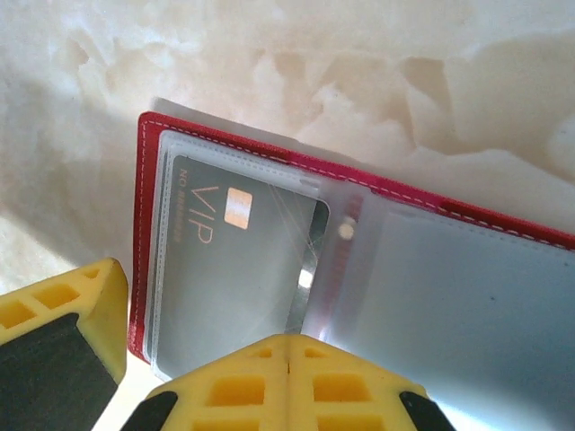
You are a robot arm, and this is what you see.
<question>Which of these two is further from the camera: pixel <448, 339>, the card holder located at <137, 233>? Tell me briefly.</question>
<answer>That's the card holder located at <137, 233>.</answer>
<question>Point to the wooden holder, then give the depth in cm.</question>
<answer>No wooden holder in view, so I can't say.</answer>
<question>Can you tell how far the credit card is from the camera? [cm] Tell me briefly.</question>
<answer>11.8 cm from the camera.</answer>
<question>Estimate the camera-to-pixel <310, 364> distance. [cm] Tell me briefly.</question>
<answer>7.4 cm from the camera.</answer>
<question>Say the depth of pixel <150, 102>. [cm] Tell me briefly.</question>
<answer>Close to 12.7 cm.</answer>
